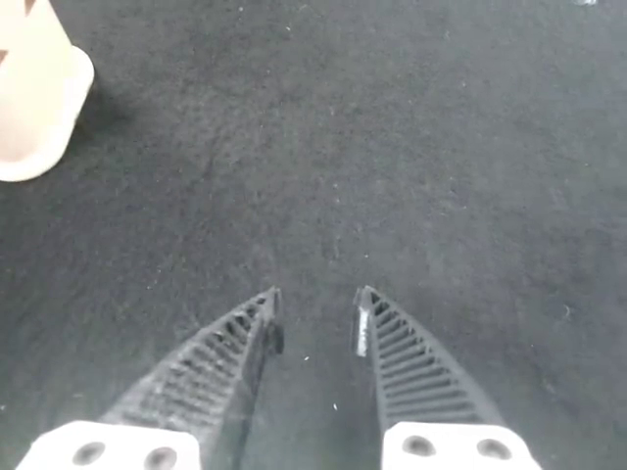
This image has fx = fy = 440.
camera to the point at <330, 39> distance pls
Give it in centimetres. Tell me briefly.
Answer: In camera coordinates, the point at <330, 39> has a depth of 21cm.
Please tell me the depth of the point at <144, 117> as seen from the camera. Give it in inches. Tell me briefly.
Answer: The point at <144, 117> has a depth from the camera of 7in.
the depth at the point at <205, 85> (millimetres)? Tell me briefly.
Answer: The point at <205, 85> is at a depth of 195mm.
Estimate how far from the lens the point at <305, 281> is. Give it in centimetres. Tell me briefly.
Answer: Relative to the camera, the point at <305, 281> sits at a depth of 17cm.
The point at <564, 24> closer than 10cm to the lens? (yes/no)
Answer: no
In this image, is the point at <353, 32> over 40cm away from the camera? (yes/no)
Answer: no
